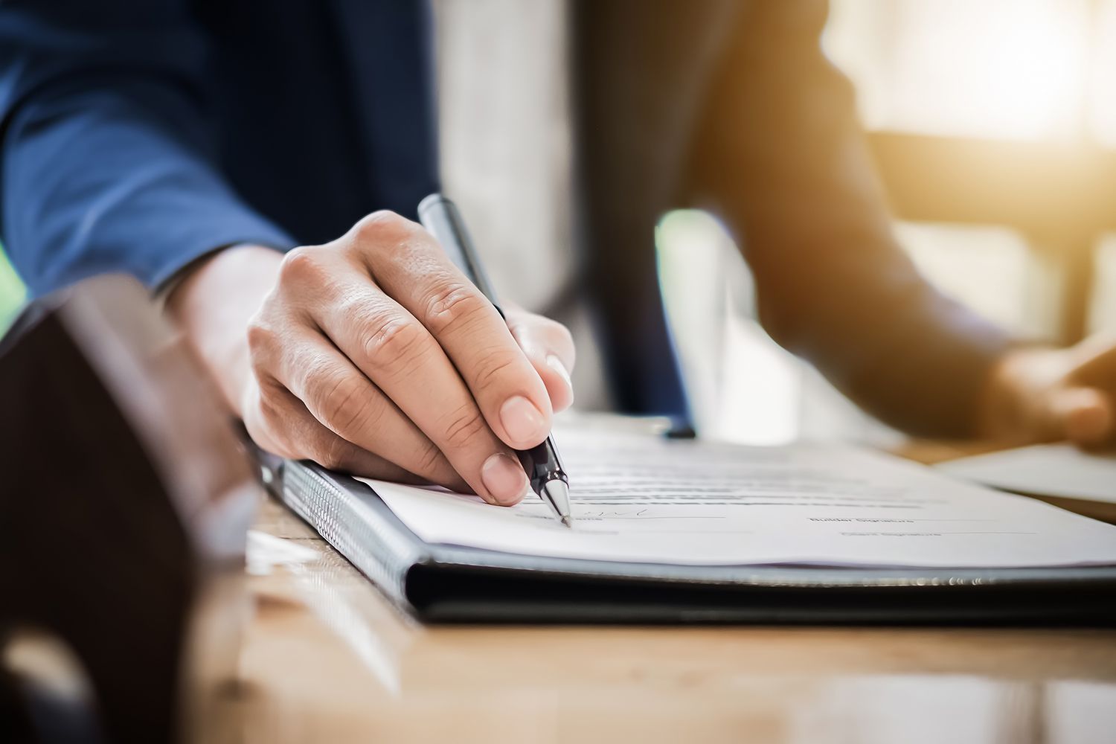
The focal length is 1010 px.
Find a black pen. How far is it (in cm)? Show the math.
Location: (472, 268)
Opposite edges: (434, 194), (568, 524)
Size in pixels = sqrt((568 - 434)**2 + (524 - 194)**2) = 356 px
True size ~ 12.3 cm
Depth = focal length * true size / size in pixels = 1010 * 12.3 / 356 = 34.9 cm
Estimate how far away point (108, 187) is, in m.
0.475
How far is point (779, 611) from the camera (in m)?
0.242
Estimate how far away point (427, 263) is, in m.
0.318
